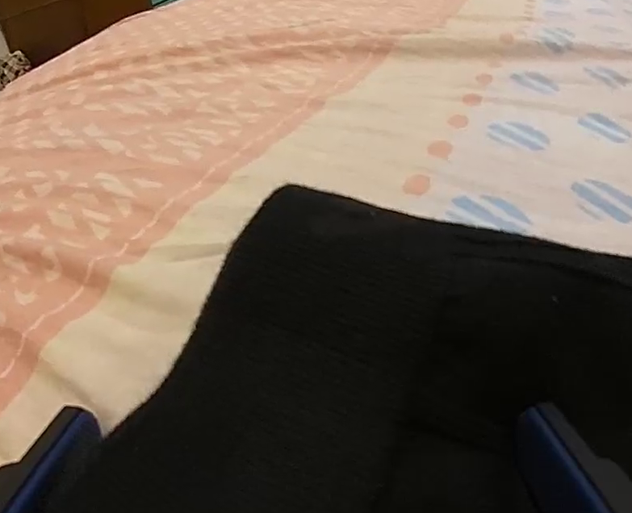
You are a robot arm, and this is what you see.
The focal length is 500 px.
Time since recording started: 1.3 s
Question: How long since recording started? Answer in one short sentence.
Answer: It has been 1.3 s since recording started.

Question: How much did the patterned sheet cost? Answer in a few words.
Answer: Can't tell from the photo.

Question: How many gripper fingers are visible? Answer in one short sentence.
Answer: There are two gripper fingers visible.

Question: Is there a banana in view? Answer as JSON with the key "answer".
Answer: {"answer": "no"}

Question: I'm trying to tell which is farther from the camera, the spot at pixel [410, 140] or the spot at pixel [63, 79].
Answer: spot at pixel [63, 79]

